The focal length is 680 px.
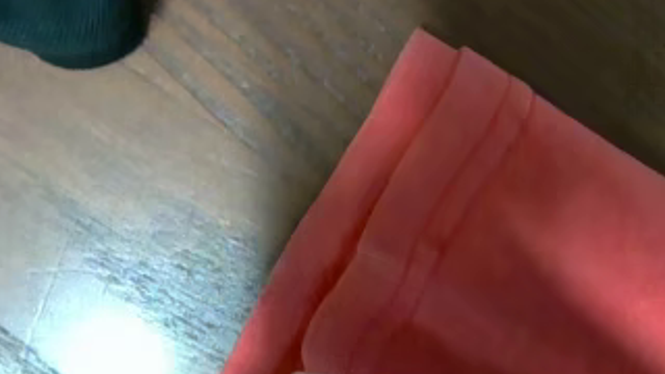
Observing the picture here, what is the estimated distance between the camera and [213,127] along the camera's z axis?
0.538 feet

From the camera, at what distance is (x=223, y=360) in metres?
0.165

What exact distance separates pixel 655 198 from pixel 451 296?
0.059m

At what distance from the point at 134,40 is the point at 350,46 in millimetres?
50

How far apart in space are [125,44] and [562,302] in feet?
0.402

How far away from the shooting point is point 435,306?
168 mm

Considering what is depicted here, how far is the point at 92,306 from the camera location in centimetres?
16.3

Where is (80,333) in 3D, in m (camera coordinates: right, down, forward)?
(-0.061, 0.035, 0.163)

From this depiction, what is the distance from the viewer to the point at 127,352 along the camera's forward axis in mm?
164

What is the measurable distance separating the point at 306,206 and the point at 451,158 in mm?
37

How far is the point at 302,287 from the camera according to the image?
0.164m

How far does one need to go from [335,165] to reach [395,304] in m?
0.037

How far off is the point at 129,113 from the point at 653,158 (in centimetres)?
13.2

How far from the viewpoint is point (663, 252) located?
171 mm

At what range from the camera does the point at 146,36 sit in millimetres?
162

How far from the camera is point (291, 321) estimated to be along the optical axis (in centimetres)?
16.3

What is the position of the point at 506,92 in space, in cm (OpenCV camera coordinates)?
(4.3, -2.3, 16.6)

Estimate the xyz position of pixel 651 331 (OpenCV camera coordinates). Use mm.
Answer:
(84, 38, 172)
